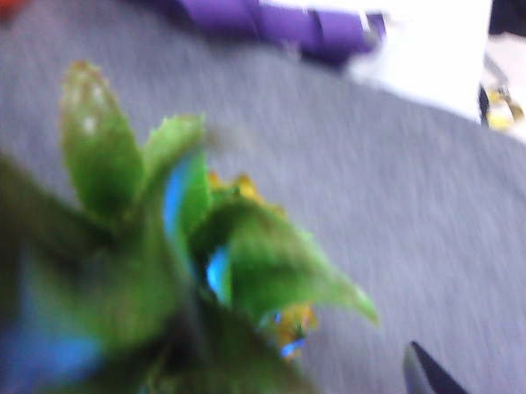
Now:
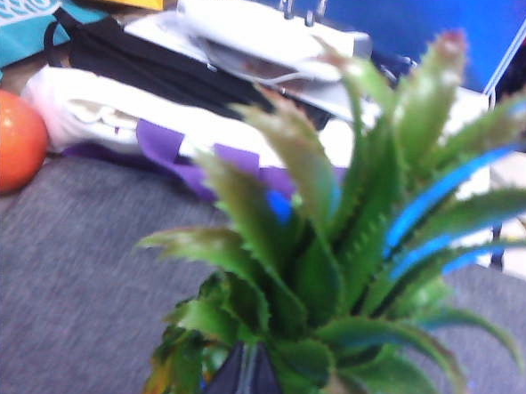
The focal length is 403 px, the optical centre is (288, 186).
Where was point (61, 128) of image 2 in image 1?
out of view
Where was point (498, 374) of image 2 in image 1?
[466, 204]
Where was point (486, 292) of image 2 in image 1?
[466, 138]
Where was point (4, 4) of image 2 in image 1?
out of view
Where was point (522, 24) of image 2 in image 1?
out of view
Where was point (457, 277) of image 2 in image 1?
[442, 124]
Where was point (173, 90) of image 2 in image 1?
out of view
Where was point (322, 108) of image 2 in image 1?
out of view
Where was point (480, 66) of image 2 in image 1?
out of view
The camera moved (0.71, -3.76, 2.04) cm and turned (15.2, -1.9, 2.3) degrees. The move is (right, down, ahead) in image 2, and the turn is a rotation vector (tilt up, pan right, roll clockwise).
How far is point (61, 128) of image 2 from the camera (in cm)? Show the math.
Same point in image 1: out of view, so can't triangulate
Depth by eye: about 30.0 cm
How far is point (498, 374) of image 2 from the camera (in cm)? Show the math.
Same point in image 1: (466, 204)
Lens distortion: small
Corrected for the turn = (466, 204) rotated by (-15.2, 1.9, -2.3) degrees = (494, 308)
Shift in y = 308 - 374 = -66 px
Pixels from centre = 308 - 186 = 122 px
Depth = (focal length * move down - pixels from centre * move ahead) / shift = (403 * (-3.76) - 122 * 2.04) / (-66) = (-1515.28 - 248.88) / (-66) = -1764.16 / (-66) = 26.7 cm
